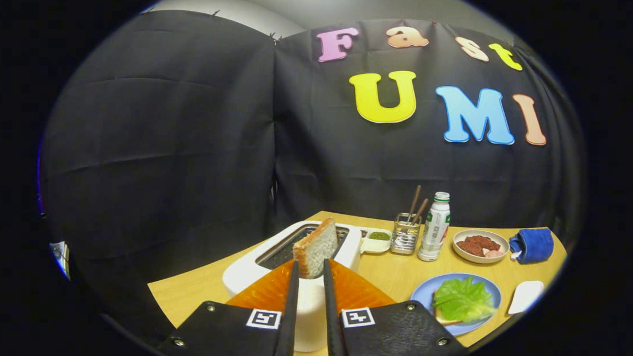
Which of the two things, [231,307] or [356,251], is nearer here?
[231,307]

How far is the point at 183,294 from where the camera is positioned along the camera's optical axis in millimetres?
247

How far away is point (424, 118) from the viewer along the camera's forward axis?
0.679 metres

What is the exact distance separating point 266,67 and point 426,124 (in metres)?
0.944

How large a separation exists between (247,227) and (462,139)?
1129mm

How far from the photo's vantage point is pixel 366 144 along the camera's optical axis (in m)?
0.812

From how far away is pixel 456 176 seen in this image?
62.1 centimetres

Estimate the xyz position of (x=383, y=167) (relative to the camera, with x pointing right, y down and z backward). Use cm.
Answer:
(29.4, -5.7, -78.3)

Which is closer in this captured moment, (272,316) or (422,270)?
(272,316)

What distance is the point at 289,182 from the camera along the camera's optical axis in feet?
3.322

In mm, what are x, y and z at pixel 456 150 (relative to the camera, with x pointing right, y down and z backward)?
(581, -141, -613)

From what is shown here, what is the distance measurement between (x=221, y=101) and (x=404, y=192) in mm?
959

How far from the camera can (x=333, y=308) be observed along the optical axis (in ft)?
0.238

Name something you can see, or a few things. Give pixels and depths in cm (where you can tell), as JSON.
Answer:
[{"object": "leafy greens", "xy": [463, 300]}, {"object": "blue plate", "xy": [425, 293], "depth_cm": 24.5}, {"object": "white tray", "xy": [526, 296]}, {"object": "bottle", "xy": [434, 226], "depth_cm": 37.4}, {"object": "toaster", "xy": [260, 264], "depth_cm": 17.8}, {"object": "holder", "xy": [406, 233], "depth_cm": 44.7}]

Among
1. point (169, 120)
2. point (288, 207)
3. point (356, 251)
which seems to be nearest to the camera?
point (356, 251)

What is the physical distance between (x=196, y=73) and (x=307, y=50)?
2.188 ft

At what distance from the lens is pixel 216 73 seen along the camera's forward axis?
0.685 meters

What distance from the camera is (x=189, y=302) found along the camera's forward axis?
0.228m
